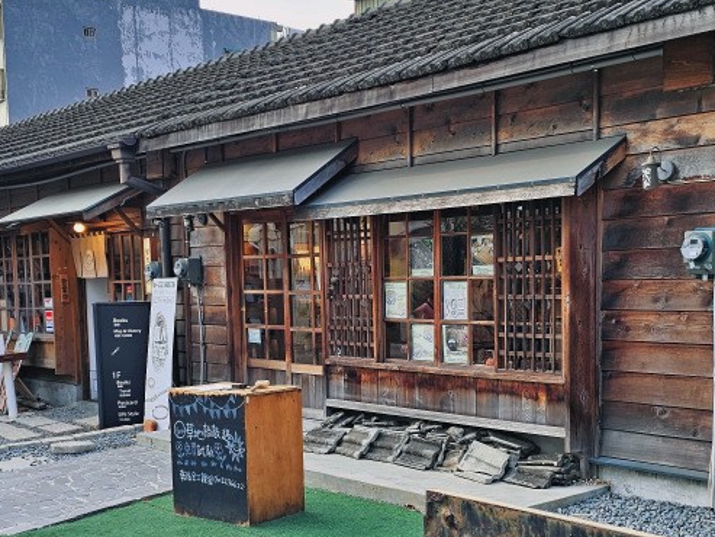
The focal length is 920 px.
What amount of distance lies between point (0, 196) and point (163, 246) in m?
6.06

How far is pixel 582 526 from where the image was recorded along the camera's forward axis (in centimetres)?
232

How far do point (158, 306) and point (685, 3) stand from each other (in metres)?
8.00

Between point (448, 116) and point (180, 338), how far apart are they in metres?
5.57

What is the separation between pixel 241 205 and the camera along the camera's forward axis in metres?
10.3

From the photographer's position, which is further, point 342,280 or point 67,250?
point 67,250

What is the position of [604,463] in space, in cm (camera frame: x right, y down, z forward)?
(212, 167, 760)

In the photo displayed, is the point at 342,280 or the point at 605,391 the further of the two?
the point at 342,280

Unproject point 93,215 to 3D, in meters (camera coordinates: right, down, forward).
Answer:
(-3.64, -0.70, 13.36)

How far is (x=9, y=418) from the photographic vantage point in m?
14.0

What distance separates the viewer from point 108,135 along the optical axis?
13.6 meters

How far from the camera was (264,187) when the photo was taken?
10258 mm

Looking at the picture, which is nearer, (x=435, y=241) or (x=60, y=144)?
(x=435, y=241)

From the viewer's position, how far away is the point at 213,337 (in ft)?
40.7

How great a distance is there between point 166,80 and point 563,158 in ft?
37.1

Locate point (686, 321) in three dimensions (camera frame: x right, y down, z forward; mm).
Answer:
(2605, 413, 7049)

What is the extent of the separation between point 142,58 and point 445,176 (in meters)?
31.3

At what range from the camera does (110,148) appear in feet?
43.0

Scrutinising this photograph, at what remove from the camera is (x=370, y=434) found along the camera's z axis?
9344 millimetres

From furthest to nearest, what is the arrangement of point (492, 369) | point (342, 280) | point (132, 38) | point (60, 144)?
point (132, 38)
point (60, 144)
point (342, 280)
point (492, 369)

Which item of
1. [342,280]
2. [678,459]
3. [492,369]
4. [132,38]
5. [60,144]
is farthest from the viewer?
[132,38]

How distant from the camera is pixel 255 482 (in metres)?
7.28

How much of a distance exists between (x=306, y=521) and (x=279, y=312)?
14.6 ft
